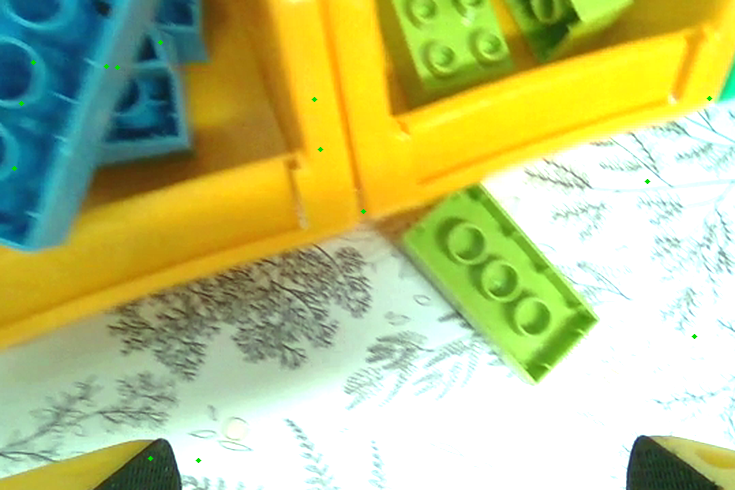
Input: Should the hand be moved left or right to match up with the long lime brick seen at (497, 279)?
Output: Right.
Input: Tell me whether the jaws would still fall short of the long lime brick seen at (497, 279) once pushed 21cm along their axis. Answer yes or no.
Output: No.
